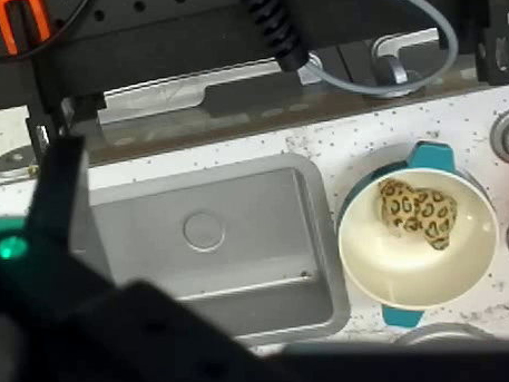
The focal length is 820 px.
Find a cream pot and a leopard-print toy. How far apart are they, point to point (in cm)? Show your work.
Cream pot: pixel (397, 268), depth ≈ 66.6 cm
Leopard-print toy: pixel (418, 212), depth ≈ 65.1 cm
Gap across the image ≈ 5.1 cm
Depth gap = 66.6 − 65.1 = 1.5 cm
Straight-line distance = √(gap across the image² + depth gap²) = √(5.1² + 1.5²) = 5.3 cm
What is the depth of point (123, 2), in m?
0.524
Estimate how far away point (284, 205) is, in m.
0.815
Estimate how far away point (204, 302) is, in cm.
84.4
